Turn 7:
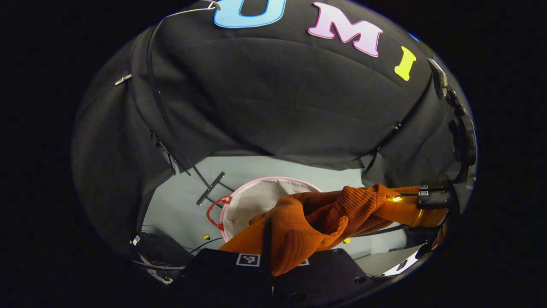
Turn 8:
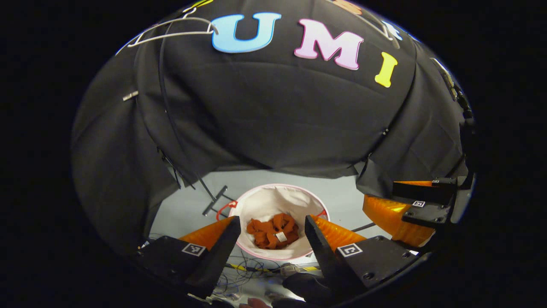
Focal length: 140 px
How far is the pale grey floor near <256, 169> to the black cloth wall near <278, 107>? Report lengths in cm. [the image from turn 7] Roughly 59.9 centimetres.
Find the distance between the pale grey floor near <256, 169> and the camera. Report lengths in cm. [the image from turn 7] The depth is 105.6 centimetres.
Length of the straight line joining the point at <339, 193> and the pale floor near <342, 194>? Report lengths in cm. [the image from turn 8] I get 2.3 centimetres.
